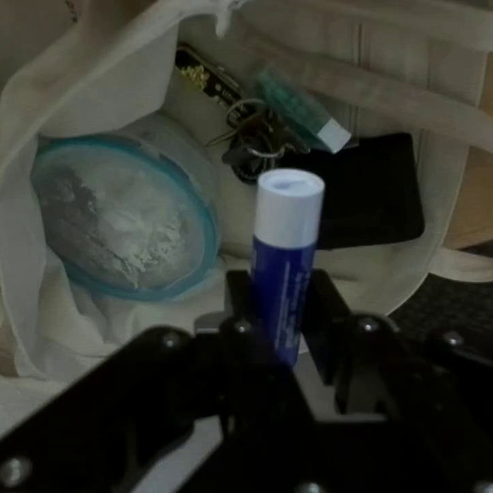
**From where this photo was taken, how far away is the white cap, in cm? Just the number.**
13.8

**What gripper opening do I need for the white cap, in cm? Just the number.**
1.8

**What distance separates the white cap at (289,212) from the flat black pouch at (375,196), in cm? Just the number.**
25.5

